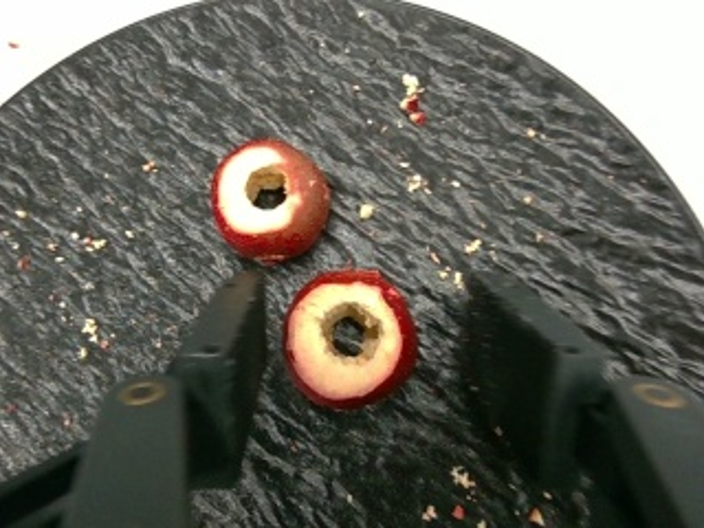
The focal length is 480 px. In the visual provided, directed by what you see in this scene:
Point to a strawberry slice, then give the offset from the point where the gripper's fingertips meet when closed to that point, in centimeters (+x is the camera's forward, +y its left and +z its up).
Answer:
(350,339), offset (0.0, 0.3, -0.9)

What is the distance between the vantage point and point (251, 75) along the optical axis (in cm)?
12.9

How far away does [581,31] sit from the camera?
0.476ft

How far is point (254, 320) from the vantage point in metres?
0.091

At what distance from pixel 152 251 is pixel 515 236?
0.311 ft

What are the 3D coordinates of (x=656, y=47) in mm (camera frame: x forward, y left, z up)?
(143, -88, 63)

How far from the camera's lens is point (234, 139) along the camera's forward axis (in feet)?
0.427

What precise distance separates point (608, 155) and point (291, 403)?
0.097 m

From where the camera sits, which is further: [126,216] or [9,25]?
[9,25]

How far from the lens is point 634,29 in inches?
5.68

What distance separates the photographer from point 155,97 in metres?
0.129

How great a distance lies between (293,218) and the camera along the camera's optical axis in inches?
4.36

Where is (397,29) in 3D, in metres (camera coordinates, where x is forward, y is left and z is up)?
(0.125, -0.012, 0.061)

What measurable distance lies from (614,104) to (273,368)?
0.396 ft

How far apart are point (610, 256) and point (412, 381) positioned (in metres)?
0.054

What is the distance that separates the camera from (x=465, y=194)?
0.122 meters

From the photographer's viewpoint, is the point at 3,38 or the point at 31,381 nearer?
the point at 31,381

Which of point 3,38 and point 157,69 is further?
point 3,38
